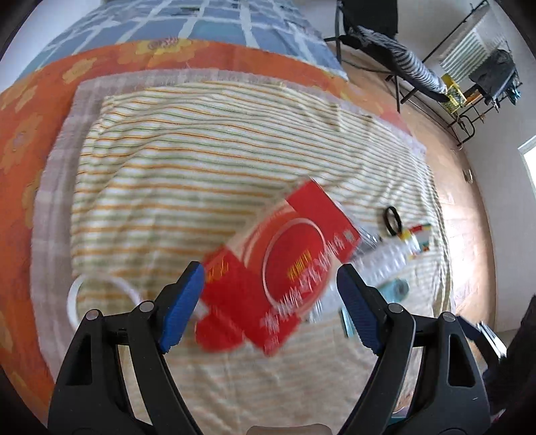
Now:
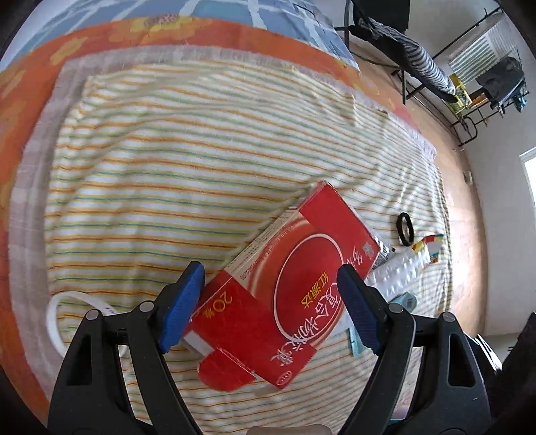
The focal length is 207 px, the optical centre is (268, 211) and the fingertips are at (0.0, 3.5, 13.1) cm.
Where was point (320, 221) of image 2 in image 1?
[304, 210]
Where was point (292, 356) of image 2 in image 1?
[280, 324]
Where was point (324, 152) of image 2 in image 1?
[310, 155]
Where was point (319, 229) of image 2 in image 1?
[303, 217]
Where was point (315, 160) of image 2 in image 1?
[301, 162]
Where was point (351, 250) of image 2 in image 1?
[332, 235]
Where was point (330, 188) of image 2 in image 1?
[314, 184]
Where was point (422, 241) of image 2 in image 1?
[409, 230]
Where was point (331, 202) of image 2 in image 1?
[315, 195]
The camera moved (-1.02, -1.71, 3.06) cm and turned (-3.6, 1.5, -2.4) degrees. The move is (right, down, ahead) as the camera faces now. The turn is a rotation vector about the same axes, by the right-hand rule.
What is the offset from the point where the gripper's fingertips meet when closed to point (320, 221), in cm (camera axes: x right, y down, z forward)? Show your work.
Same point in image 1: (304, 210)
Lens distortion: small
Without the rotation = (304, 210) rotated by (3.6, -1.5, 2.4) degrees = (299, 198)
Shift in y = 198 − 221 = -23 px
Pixels from centre = 198 − 211 = -13 px
Depth = (focal length × move down − pixels from centre × move ahead) ÷ shift = (207 × (-1.71) − (-13) × 3.06) ÷ (-23) = (-353.97 − (-39.78)) ÷ (-23) = -314.19 ÷ (-23) = 13.7 cm
Right of the camera = (x − centre x) × depth ÷ focal length = (320 − 268) × 13.7 ÷ 207 = 3.4 cm
Down from the camera = (y − centre y) × depth ÷ focal length = (221 − 211) × 13.7 ÷ 207 = 0.7 cm
Offset = (right, down, depth) − fingertips = (3.4, 0.7, 13.7) − (0.0, 3.5, 13.1) = (3.4, -2.8, 0.6) cm
Between the fingers? no
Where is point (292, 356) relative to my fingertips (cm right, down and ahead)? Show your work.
Same point in image 1: (280, 324)
Lens distortion: too large to triangulate
Estimated depth ≈ 10.3 cm
Right of the camera ≈ 1.4 cm
Down from the camera ≈ 8.9 cm
Offset = (right, down, depth) − fingertips = (1.4, 8.9, 10.3) − (0.0, 3.5, 13.1) = (1.4, 5.4, -2.8) cm
Between the fingers? no
